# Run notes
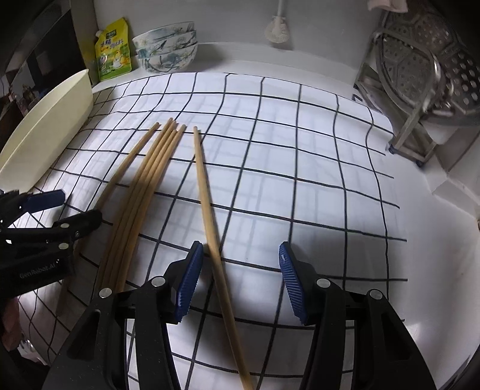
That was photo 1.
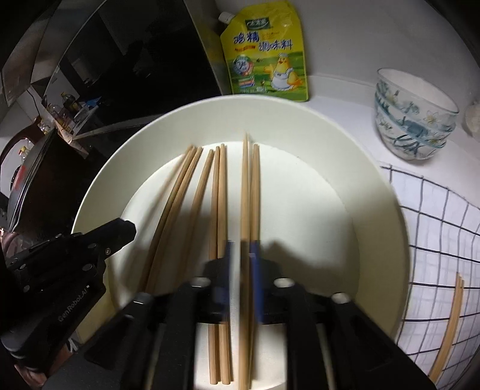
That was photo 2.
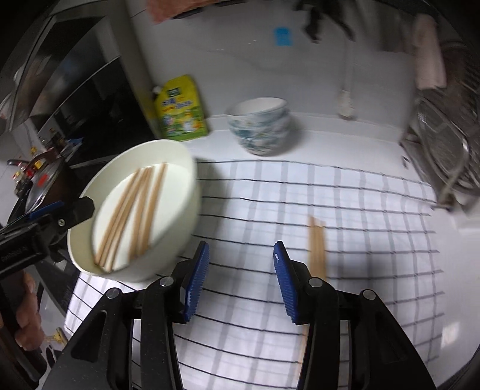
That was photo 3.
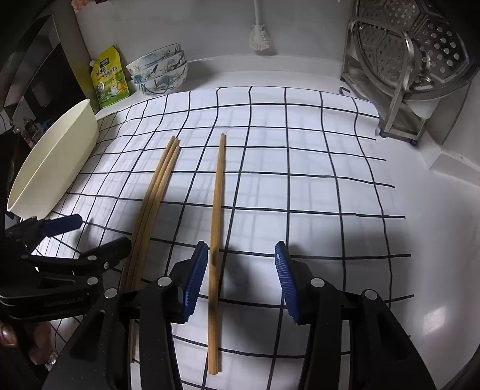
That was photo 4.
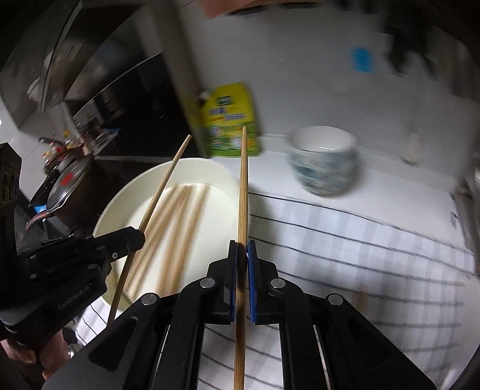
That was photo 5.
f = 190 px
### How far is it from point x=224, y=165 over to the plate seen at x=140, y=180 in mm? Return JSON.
{"result_mm": 199}

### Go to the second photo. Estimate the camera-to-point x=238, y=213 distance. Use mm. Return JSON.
{"result_mm": 166}

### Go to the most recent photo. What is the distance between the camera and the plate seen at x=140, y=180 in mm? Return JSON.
{"result_mm": 343}

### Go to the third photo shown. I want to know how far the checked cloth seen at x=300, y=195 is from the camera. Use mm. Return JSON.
{"result_mm": 298}

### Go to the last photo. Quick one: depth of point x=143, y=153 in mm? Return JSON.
{"result_mm": 541}

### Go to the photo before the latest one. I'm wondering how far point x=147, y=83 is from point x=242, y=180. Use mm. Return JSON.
{"result_mm": 277}

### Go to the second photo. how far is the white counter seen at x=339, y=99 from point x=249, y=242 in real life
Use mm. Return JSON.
{"result_mm": 280}

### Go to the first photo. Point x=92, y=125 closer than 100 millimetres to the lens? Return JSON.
{"result": false}

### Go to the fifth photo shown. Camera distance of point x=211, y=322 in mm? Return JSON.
{"result_mm": 66}

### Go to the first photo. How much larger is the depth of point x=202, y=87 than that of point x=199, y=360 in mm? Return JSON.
{"result_mm": 121}

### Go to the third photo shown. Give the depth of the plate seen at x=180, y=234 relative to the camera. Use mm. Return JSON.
{"result_mm": 235}

